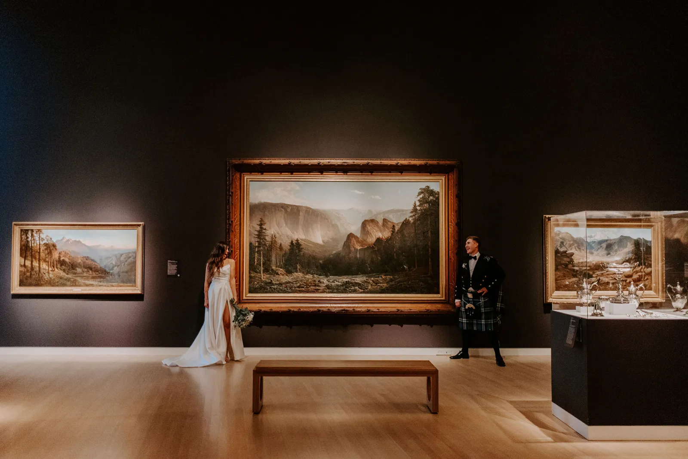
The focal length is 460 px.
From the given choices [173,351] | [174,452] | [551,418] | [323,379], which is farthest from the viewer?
[173,351]

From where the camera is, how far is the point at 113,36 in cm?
809

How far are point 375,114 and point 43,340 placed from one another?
273 inches

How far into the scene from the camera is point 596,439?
13.3ft

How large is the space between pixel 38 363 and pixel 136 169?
3442 mm

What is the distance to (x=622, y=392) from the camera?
4.07 metres

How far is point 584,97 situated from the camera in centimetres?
821

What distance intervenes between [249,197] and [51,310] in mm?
3909

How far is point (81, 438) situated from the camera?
4070mm

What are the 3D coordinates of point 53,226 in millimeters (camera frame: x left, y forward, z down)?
(4996, 7844, -56)

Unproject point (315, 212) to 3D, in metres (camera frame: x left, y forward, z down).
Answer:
(0.50, 7.97, -0.29)

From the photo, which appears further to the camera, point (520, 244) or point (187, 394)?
point (520, 244)

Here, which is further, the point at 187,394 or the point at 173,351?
the point at 173,351

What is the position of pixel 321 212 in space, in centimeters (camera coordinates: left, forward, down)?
(40, 798, -30)

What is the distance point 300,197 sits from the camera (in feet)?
26.2

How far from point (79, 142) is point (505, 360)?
8.20 meters

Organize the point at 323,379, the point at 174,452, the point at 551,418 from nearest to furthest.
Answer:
1. the point at 174,452
2. the point at 551,418
3. the point at 323,379

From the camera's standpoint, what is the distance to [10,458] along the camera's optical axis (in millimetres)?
3670

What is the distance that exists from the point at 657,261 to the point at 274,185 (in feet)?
18.7

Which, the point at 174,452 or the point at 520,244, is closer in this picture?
the point at 174,452

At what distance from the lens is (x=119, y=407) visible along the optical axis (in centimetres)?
496

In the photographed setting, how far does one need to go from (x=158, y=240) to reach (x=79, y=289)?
5.19 ft

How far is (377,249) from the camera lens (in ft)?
26.1
